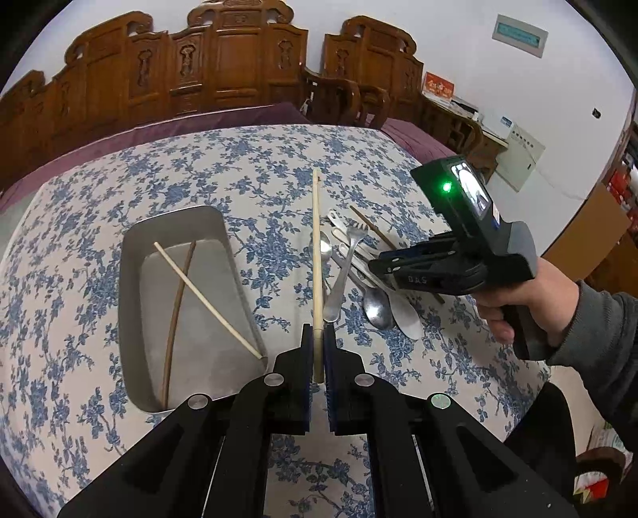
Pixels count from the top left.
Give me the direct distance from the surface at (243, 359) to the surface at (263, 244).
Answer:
As the crow flies, the surface at (243, 359) to the surface at (263, 244) is 151 millimeters.
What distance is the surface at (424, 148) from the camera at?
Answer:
From the lens, the surface at (424, 148) is about 947 millimeters away.
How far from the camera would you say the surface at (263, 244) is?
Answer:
The range from the camera to the surface at (263, 244) is 309 millimeters.
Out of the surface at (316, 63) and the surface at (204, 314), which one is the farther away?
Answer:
Between the surface at (204, 314) and the surface at (316, 63), the one that lies farther from the camera is the surface at (316, 63).
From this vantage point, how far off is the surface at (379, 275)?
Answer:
The distance from the camera to the surface at (379, 275) comes out to 300 millimeters.
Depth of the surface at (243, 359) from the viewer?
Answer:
Relative to the camera, the surface at (243, 359) sits at a depth of 215 millimeters.
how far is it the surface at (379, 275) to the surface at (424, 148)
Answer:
The distance separating the surface at (379, 275) and the surface at (424, 148) is roughly 954 millimeters.
